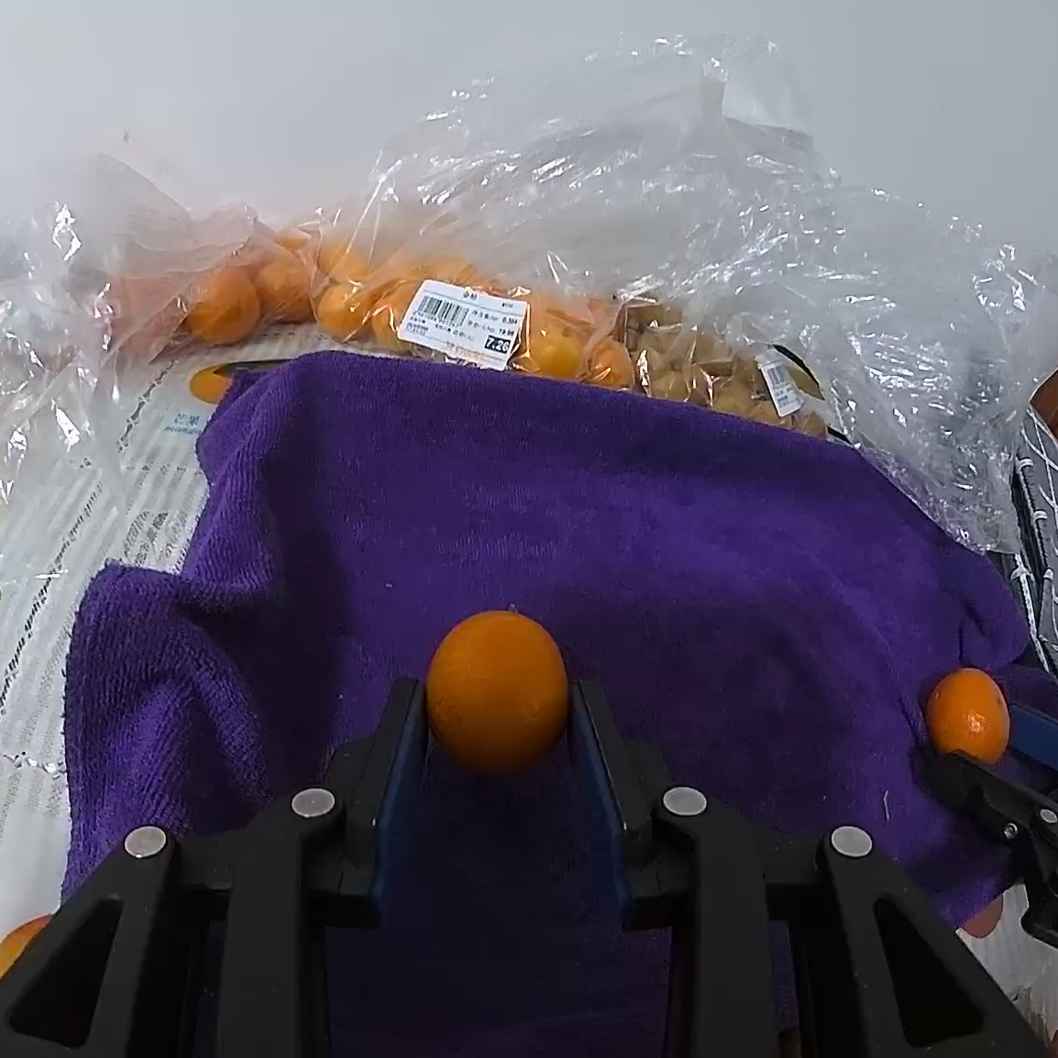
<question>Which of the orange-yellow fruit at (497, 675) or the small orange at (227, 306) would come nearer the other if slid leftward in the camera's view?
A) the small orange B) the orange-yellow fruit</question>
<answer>B) the orange-yellow fruit</answer>
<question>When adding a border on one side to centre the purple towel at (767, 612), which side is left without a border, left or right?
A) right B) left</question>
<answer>B) left</answer>
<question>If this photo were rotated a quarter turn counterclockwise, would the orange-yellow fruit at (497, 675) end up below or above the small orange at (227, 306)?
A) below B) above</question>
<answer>B) above</answer>
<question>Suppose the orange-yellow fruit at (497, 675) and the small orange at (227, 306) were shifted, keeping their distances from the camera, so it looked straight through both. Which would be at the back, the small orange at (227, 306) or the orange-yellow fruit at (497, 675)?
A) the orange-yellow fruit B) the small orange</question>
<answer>B) the small orange</answer>
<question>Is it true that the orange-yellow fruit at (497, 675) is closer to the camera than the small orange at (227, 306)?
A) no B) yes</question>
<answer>B) yes</answer>
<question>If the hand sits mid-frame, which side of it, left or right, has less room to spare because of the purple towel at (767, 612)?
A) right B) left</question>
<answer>A) right</answer>
